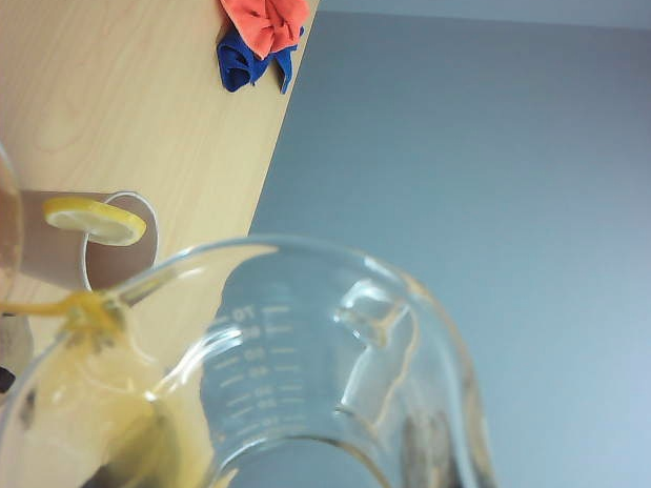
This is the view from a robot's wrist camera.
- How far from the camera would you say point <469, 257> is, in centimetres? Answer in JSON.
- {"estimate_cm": 168.5}
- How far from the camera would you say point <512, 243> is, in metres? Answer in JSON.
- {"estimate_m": 1.662}
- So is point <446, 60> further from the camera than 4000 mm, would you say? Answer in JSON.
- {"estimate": false}
